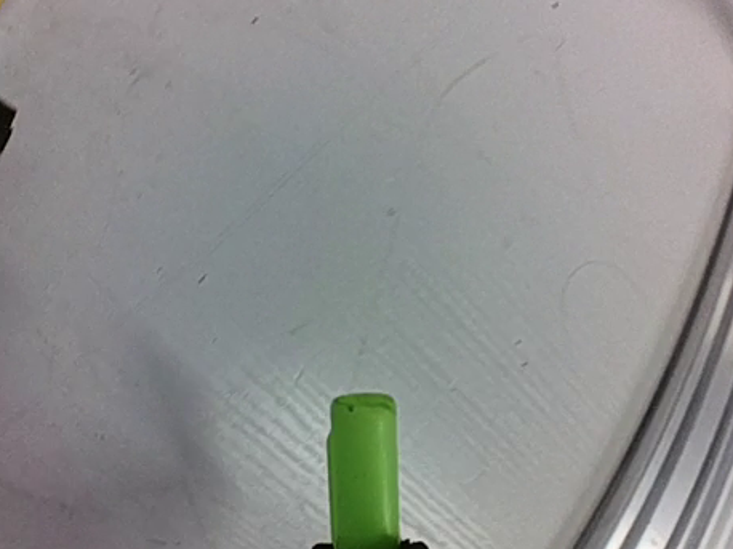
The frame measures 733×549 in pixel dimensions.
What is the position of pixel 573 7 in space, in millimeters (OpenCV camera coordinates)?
(117, -153, 270)

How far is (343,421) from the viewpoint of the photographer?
85mm

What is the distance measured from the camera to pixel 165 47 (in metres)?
0.175

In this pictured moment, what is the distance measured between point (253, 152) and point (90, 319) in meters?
0.077

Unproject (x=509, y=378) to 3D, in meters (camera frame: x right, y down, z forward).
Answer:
(0.055, 0.040, 0.201)

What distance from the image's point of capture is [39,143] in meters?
0.153

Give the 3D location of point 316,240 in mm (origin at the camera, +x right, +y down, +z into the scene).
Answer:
(-17, -11, 183)

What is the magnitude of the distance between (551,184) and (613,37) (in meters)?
0.129

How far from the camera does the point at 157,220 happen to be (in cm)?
16.4

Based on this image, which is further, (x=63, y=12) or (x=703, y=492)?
(x=703, y=492)

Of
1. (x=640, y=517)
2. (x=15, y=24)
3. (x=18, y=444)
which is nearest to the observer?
(x=18, y=444)

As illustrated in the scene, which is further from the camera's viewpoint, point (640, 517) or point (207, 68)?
point (640, 517)

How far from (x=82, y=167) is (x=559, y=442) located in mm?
204

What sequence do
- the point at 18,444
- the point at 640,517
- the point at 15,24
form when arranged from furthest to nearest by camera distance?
the point at 640,517, the point at 15,24, the point at 18,444

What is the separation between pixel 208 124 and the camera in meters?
0.176

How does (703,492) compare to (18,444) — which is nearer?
(18,444)

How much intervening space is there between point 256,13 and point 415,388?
0.500 feet

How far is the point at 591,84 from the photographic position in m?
0.259

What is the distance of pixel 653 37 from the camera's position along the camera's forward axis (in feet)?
0.983

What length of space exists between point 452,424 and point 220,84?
14.7 cm

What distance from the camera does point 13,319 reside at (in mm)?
140

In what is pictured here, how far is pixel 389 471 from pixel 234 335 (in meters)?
0.093

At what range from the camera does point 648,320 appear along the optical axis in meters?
0.240
